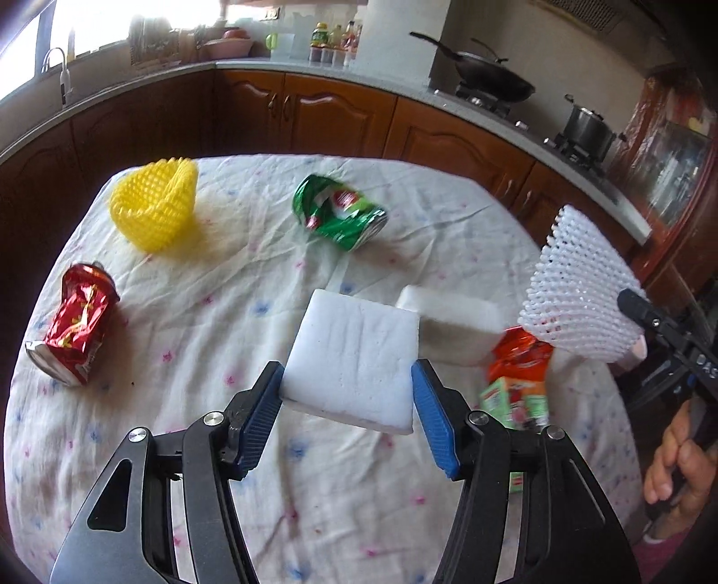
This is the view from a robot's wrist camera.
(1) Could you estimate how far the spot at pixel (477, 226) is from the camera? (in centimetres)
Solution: 34.7 cm from the camera.
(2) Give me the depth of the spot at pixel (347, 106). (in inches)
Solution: Looks like 30.2 in.
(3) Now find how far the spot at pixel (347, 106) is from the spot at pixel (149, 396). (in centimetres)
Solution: Best guess: 94.4 cm.
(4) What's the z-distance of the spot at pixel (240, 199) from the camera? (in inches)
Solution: 11.5 in.
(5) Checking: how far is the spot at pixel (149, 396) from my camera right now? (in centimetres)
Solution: Depth: 14.2 cm.
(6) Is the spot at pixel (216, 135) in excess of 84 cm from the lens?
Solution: Yes
